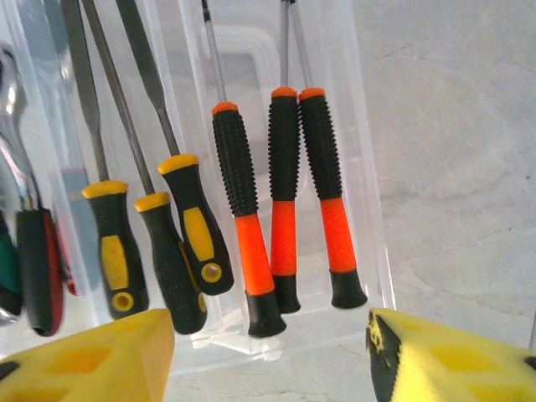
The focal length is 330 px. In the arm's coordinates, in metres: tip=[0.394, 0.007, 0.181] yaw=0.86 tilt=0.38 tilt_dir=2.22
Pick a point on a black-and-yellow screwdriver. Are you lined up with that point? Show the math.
Black-and-yellow screwdriver: at (209, 260)
Spot straight below the gripper: (260, 281)
Gap right in the picture ≈ -0.020 m
Gap up in the picture ≈ 0.008 m
Picture right, in the arm's axes = (cos(yaw), sin(yaw)) = (cos(0.86), sin(0.86)) = (0.652, 0.758)
Picture up, in the arm's axes = (-sin(yaw), cos(yaw)) = (-0.758, 0.652)
Move = gap right · picture right + gap up · picture up = -0.020 · (0.652, 0.758) + 0.008 · (-0.758, 0.652) = (-0.019, -0.010) m
New position = tip + move = (0.394, 0.007) + (-0.019, -0.010) = (0.375, -0.003) m
Length of the move = √((-0.019)² + (-0.010)²) = 0.021 m
Lined up (within 0.02 m)? 0.021 ≥ 0.02, so no
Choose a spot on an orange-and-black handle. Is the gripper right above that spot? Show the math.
Orange-and-black handle: at (315, 117)
Spot straight below the gripper: (260, 281)
Gap right in the picture ≈ 0.025 m
Gap up in the picture ≈ 0.066 m
Picture right, in the arm's axes = (cos(yaw), sin(yaw)) = (cos(0.86), sin(0.86)) = (0.652, 0.758)
Picture up, in the arm's axes = (-sin(yaw), cos(yaw)) = (-0.758, 0.652)
Move = gap right · picture right + gap up · picture up = 0.025 · (0.652, 0.758) + 0.066 · (-0.758, 0.652) = (-0.034, 0.062) m
New position = tip + move = (0.394, 0.007) + (-0.034, 0.062) = (0.360, 0.069) m
Length of the move = √((-0.034)² + 0.062²) = 0.071 m
Lined up (within 0.02 m)? 0.071 ≥ 0.02, so no
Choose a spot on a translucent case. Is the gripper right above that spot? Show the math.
Translucent case: at (246, 24)
Spot straight below the gripper: (260, 281)
Gap right in the picture ≈ 0.000 m
Gap up in the picture ≈ 0.153 m
Picture right, in the arm's axes = (cos(yaw), sin(yaw)) = (cos(0.86), sin(0.86)) = (0.652, 0.758)
Picture up, in the arm's axes = (-sin(yaw), cos(yaw)) = (-0.758, 0.652)
Move = gap right · picture right + gap up · picture up = 0.000 · (0.652, 0.758) + 0.153 · (-0.758, 0.652) = (-0.116, 0.100) m
New position = tip + move = (0.394, 0.007) + (-0.116, 0.100) = (0.278, 0.107) m
Length of the move = √((-0.116)² + 0.100²) = 0.153 m
Lined up (within 0.02 m)? 0.153 ≥ 0.02, so no
